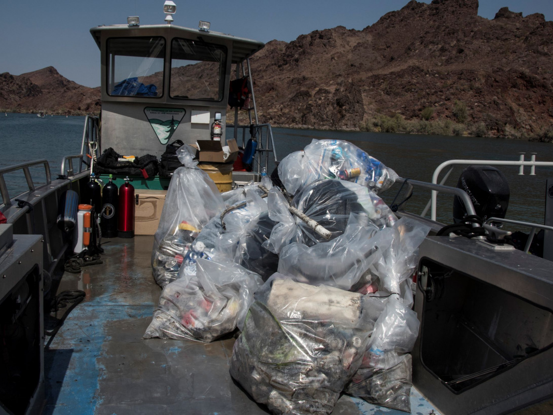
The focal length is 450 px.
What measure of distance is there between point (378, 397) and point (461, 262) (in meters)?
0.78

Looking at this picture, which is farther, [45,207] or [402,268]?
[45,207]

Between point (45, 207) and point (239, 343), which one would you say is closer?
point (239, 343)

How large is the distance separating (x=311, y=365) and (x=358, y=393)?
407 millimetres

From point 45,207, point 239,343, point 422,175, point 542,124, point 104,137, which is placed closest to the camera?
point 239,343

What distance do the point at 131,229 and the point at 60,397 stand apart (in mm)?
3008

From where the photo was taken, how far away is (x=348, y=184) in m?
3.19

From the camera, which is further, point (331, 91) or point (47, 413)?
point (331, 91)

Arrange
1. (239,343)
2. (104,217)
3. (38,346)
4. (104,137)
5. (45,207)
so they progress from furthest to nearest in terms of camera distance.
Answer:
1. (104,137)
2. (104,217)
3. (45,207)
4. (239,343)
5. (38,346)

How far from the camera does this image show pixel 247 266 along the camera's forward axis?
3.05 meters

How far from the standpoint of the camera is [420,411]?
2.22 meters

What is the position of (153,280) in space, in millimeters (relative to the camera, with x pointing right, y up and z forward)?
(-1051, -623, 3863)

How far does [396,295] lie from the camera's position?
7.96 feet

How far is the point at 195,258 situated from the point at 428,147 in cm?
3532

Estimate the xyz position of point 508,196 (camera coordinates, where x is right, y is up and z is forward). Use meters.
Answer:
(1.67, 0.08, 3.32)

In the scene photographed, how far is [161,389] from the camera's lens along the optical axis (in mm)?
2280

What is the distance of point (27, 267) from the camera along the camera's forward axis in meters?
1.76

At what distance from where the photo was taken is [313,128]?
197ft

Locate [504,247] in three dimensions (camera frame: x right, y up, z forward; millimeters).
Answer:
(1020, -180, 2064)

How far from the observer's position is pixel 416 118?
2448 inches

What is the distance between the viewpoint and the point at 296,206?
3268mm

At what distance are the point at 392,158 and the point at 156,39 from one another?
22037 mm

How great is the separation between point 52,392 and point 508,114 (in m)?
67.2
